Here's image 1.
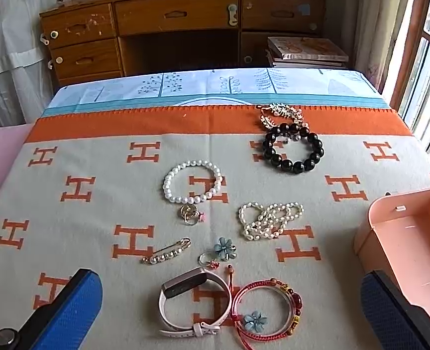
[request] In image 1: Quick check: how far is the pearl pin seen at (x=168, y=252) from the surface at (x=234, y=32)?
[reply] Approx. 114.2 cm.
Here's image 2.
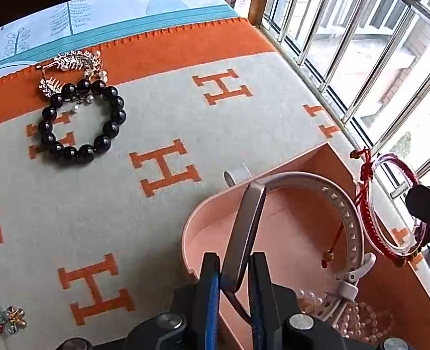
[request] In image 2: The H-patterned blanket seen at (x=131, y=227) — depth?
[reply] Approx. 21.9 cm.
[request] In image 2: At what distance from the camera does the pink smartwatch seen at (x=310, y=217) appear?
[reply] Approx. 23.1 cm.
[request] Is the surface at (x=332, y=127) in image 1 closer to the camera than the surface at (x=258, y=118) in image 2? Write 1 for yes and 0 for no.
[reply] 0
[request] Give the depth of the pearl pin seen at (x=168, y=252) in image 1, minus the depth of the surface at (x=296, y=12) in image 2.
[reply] -48.0 cm.
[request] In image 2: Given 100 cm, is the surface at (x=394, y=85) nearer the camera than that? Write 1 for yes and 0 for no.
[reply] 1
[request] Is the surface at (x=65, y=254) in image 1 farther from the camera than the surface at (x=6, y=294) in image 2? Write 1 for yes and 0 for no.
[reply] 1
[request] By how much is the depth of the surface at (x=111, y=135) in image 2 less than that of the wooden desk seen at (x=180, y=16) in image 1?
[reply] 82.6 cm.
